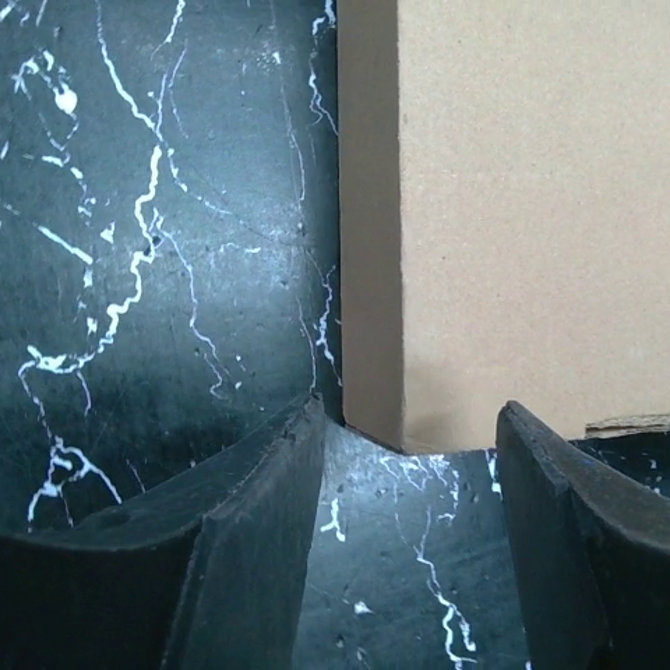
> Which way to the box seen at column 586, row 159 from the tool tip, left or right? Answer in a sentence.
To line up with the box seen at column 586, row 159, the gripper must shift right.
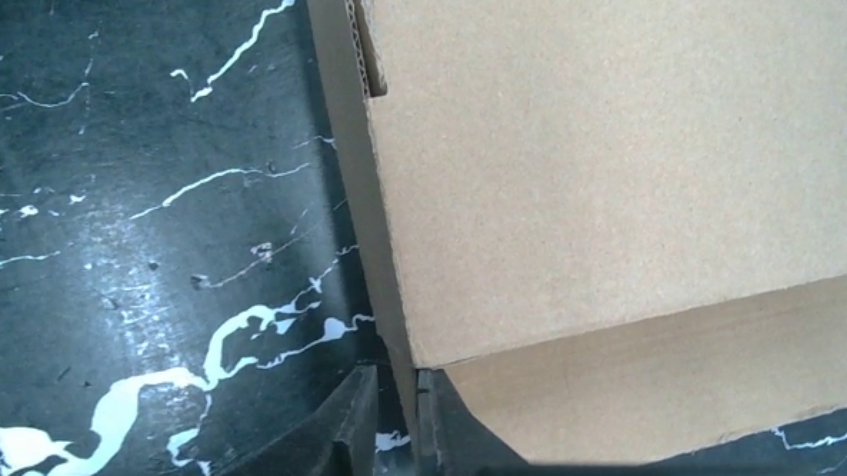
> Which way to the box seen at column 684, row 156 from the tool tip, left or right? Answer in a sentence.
To line up with the box seen at column 684, row 156, the gripper must shift right.
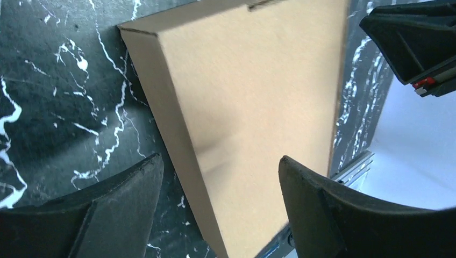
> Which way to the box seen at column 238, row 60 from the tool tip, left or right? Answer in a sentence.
To line up with the box seen at column 238, row 60, the gripper must shift right.
